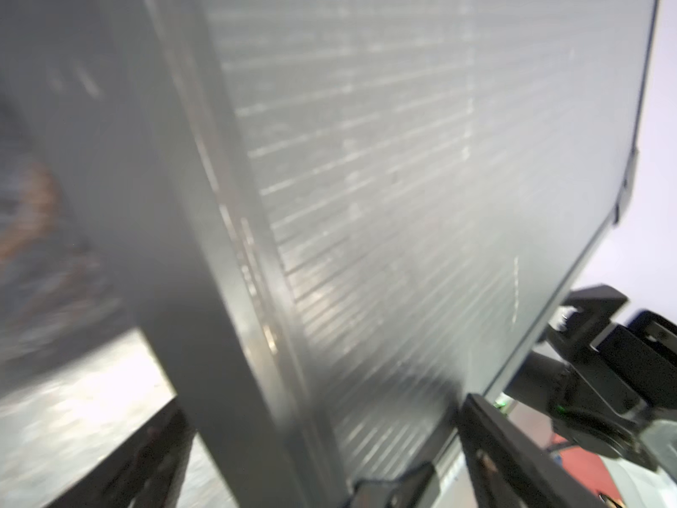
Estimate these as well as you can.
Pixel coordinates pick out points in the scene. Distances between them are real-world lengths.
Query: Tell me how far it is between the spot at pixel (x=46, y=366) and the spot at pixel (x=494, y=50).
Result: About 6.7 inches apart.
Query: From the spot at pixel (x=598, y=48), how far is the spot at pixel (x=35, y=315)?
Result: I get 8.9 inches.
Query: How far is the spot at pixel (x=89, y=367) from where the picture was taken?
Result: It's 4.2 inches away.
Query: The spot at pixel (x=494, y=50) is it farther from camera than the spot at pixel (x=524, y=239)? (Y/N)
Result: N
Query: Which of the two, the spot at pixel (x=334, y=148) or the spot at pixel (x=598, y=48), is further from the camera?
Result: The spot at pixel (x=598, y=48), by depth.
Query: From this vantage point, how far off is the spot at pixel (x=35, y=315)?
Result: Close to 3.7 inches.
